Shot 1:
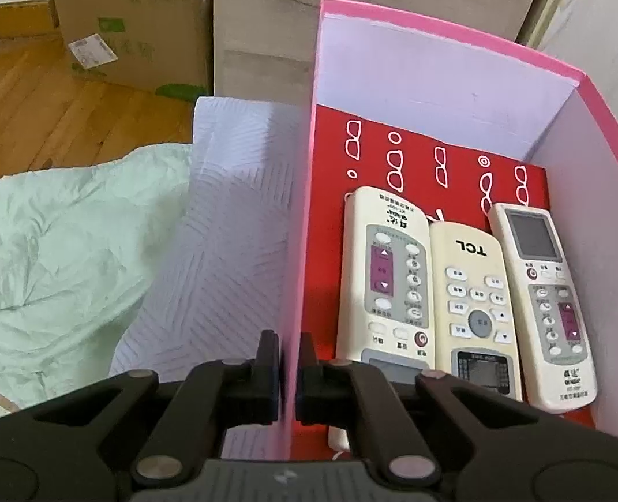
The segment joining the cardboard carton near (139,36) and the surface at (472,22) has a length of 585 mm.
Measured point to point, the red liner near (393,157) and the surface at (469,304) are 116 mm apart.
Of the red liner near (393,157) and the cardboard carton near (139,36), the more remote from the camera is the cardboard carton.
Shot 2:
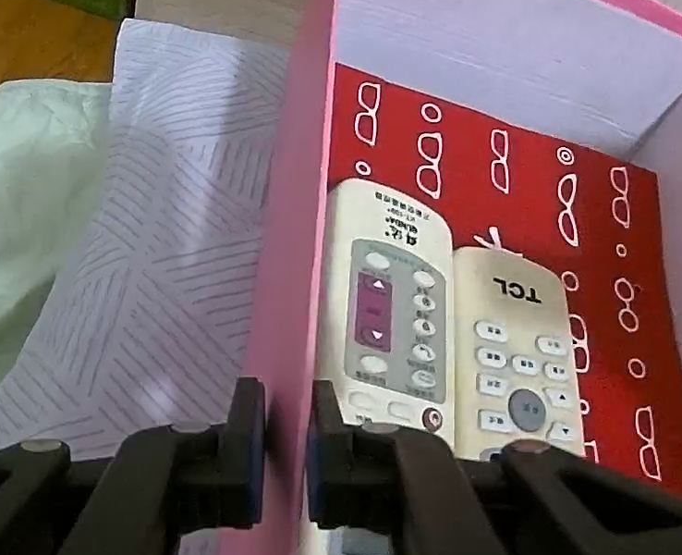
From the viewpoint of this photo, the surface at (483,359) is 247 mm away.
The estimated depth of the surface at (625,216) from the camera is 327 mm.
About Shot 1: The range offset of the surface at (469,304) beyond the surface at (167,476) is 175 mm.
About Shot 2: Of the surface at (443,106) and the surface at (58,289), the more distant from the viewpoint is the surface at (443,106).
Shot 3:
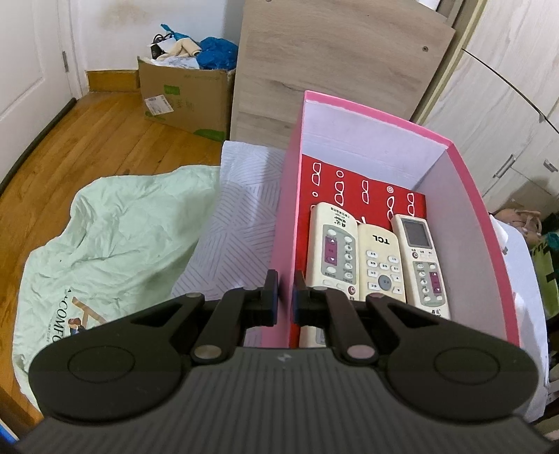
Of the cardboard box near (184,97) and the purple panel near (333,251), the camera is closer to the purple panel.
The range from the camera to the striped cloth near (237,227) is 272 mm.
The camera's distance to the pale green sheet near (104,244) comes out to 527 mm.
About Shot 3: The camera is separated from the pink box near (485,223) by 210 mm.
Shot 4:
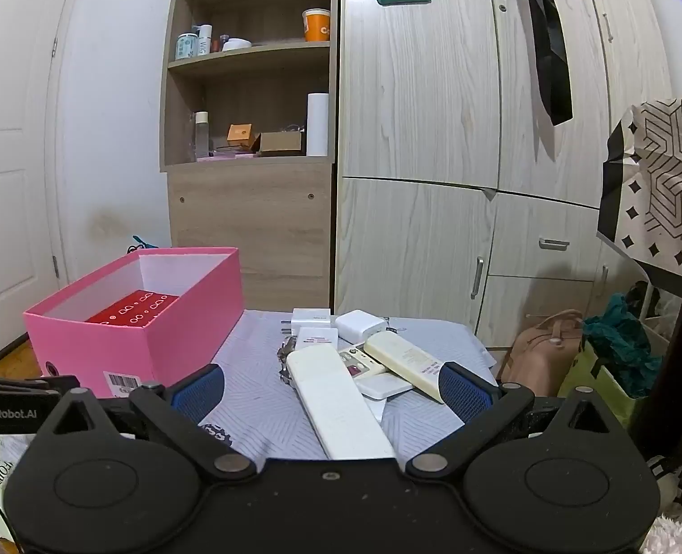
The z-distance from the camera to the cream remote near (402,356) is 375 mm.
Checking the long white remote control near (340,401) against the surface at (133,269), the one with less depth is the long white remote control near (340,401).
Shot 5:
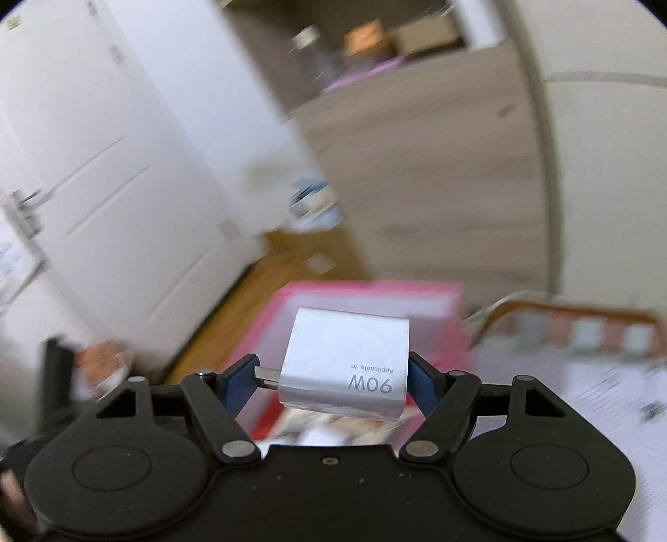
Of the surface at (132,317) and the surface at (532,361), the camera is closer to the surface at (532,361).
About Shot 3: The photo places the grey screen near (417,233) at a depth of 285 mm.
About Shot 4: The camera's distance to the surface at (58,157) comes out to 1100 mm.
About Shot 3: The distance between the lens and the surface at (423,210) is 323 mm.
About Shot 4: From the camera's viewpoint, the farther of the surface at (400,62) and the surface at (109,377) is the surface at (400,62).
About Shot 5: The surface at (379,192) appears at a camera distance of 617 mm.
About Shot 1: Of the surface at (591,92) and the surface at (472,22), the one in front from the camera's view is the surface at (591,92).
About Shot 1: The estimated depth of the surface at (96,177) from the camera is 665 mm.
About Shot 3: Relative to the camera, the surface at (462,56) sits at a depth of 387 mm.
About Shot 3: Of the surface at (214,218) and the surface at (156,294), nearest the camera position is the surface at (214,218).
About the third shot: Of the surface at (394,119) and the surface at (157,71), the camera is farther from the surface at (157,71).
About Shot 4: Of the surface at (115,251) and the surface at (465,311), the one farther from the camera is the surface at (115,251).
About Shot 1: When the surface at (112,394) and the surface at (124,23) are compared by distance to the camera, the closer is the surface at (112,394).
